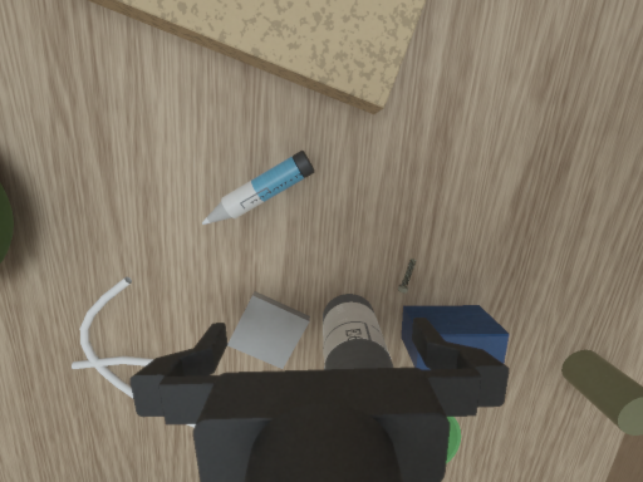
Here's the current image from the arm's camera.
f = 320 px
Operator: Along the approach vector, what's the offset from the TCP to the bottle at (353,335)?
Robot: approximately 0.9 cm
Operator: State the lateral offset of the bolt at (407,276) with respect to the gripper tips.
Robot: 6.9 cm to the right
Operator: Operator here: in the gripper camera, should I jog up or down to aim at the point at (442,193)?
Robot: up
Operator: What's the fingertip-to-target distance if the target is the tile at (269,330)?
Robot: approximately 8.1 cm
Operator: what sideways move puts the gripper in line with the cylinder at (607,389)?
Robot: 21.5 cm to the right
